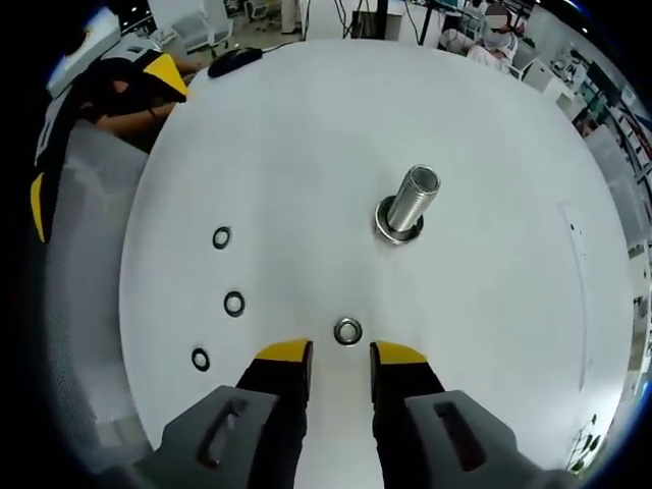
1. is the washer at (348, 331) less than 0.8 centimeters across
Return JSON.
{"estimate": false}
2. If the bolt at (410, 204) is your reference, is the washer at (348, 331) up or down in this image? Return JSON.
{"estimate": "down"}
